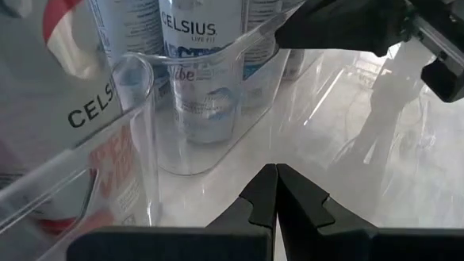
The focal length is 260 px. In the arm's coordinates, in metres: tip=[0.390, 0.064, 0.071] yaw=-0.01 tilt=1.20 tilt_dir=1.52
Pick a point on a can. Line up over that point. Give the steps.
Can: pixel (201, 9)
Spot straight below the gripper: (259, 256)
Error right in the picture ≈ -0.043 m
Error up in the picture ≈ 0.076 m
Picture right, in the arm's axes = (cos(yaw), sin(yaw)) = (cos(-0.01), sin(-0.01)) = (1.000, -0.010)
Picture up, in the arm's axes = (-sin(yaw), cos(yaw)) = (0.010, 1.000)
Move = error right * picture right + error up * picture up = -0.043 * (1.000, -0.010) + 0.076 * (0.010, 1.000) = (-0.042, 0.076) m
Goal = tip + move = (0.390, 0.064) + (-0.042, 0.076) = (0.348, 0.140) m
Length of the move = sqrt((-0.042)^2 + 0.076^2) = 0.087 m
Lined up to begin with (within 0.02 m)? 0.087 >= 0.02, so no
